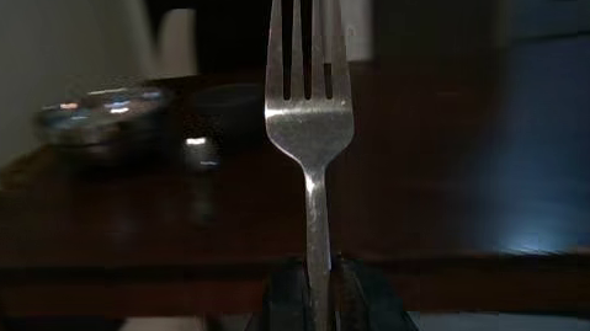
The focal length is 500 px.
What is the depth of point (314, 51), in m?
0.131
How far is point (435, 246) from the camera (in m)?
0.374
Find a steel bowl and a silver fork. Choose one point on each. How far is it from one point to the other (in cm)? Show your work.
Steel bowl: at (112, 127), depth ~ 58.7 cm
Silver fork: at (309, 127), depth ~ 12.5 cm
Offset across the image ~ 20.0 cm
Depth offset = 58.7 - 12.5 = 46.2 cm
Total distance = sqrt(offset across the image**2 + depth offset**2) = sqrt(20.0**2 + 46.2**2) = 50.3 cm
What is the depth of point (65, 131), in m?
0.594
